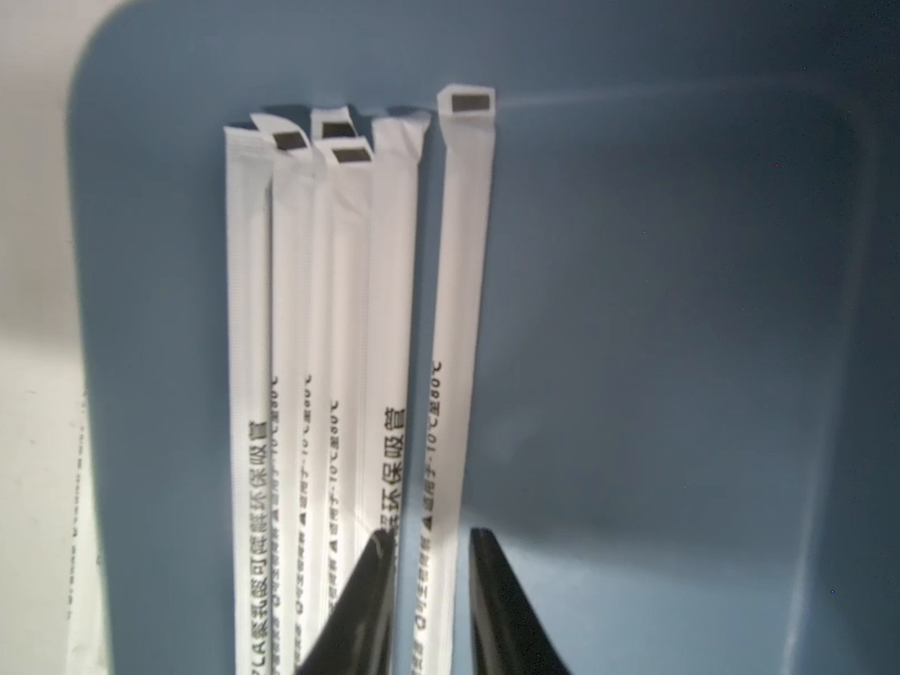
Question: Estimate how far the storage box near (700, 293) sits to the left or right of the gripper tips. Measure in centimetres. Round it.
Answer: Right by 7 centimeters.

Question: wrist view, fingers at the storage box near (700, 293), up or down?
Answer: Up.

